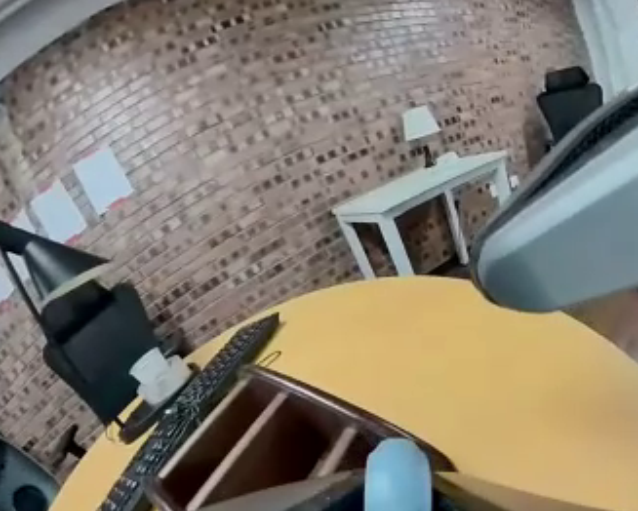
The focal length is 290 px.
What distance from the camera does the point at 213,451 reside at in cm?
17.6

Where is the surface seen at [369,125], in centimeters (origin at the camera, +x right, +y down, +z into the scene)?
(28.1, -80.1, 179.3)

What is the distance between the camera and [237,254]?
1.667 meters

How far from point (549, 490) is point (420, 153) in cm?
205.2

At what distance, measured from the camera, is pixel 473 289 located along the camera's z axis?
364mm

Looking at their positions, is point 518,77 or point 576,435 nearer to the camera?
point 576,435

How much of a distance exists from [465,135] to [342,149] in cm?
96.7

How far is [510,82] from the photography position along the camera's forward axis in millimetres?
2060

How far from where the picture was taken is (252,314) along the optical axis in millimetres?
1717

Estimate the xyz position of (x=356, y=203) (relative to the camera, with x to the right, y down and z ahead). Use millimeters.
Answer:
(194, -284, 1627)

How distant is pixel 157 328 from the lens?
1.579m

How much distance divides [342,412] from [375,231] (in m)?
1.773

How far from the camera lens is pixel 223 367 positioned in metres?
0.479

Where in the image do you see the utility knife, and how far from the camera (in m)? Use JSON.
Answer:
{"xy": [395, 510], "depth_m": 0.063}

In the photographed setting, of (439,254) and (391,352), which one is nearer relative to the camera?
(391,352)

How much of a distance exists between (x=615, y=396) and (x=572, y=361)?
0.172 ft

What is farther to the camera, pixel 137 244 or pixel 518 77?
pixel 518 77

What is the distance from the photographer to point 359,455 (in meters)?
0.136
